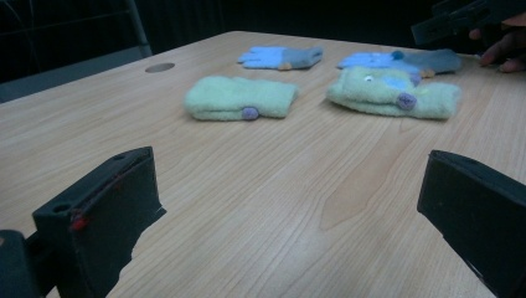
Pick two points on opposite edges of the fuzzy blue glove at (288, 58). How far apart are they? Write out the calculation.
Real size ≈ 12.7 cm
Edges: (240, 57), (320, 59)
Apparent size = √((320 − 240)² + (59 − 57)²) = 80 px
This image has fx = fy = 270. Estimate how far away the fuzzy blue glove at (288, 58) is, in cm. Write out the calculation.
Distance from the camera = focal length × real size ÷ apparent size = 270 × 12.7 ÷ 80 = 42.9 cm
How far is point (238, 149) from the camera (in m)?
0.232
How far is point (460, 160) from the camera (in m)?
0.076
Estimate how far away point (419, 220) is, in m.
0.156
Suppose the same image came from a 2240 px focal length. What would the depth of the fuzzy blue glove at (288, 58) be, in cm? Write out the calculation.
Distance from the camera = focal length × real size ÷ apparent size = 2240 × 12.7 ÷ 80 = 355.6 cm
